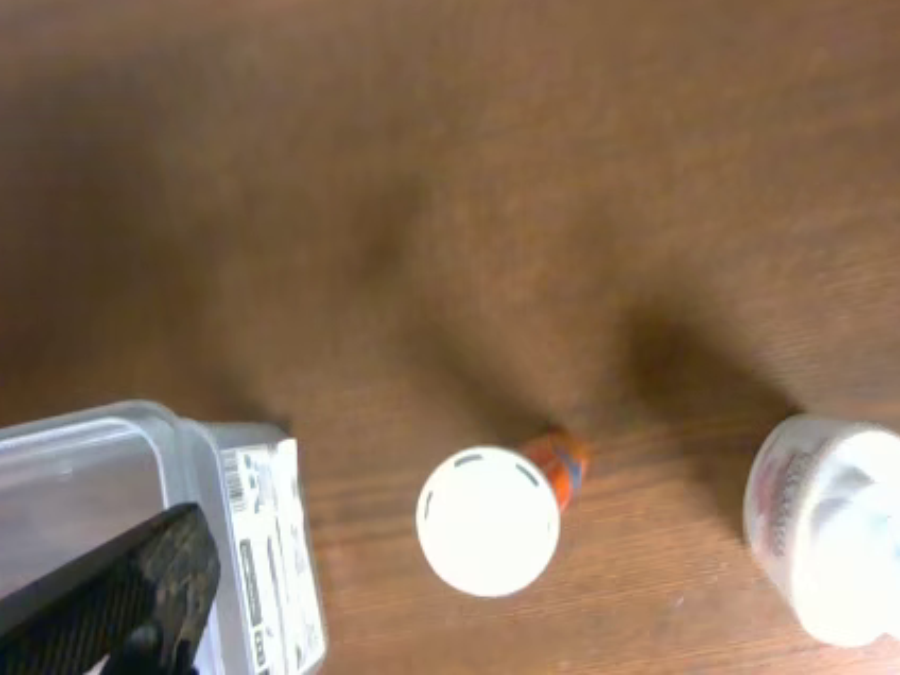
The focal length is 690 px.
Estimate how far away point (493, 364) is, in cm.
30.8
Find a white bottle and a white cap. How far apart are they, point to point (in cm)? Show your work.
White bottle: at (837, 497), depth ≈ 18.7 cm
White cap: at (489, 516), depth ≈ 16.3 cm
Gap in the image plane ≈ 9.3 cm
Depth gap = 18.7 − 16.3 = 2.4 cm
Straight-line distance = √(gap in the image plane² + depth gap²) = √(9.3² + 2.4²) = 9.6 cm
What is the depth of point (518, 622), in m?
0.289
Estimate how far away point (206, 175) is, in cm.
34.4
